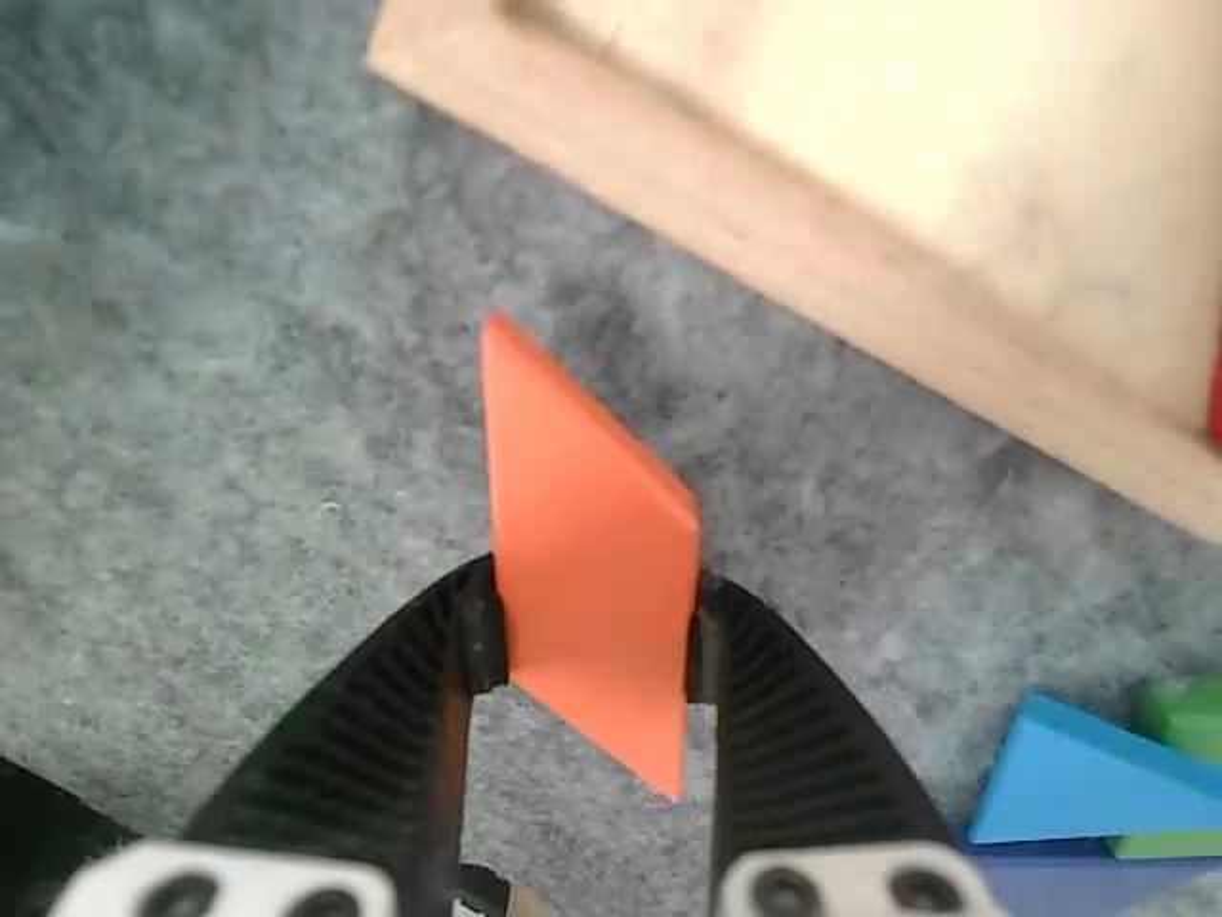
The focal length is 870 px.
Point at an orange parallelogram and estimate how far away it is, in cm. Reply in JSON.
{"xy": [596, 526], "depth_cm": 10.8}
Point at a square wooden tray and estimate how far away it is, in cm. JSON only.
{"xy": [974, 186], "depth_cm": 9.8}
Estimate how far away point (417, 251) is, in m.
0.107
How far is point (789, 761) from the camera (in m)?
0.088
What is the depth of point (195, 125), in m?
0.101
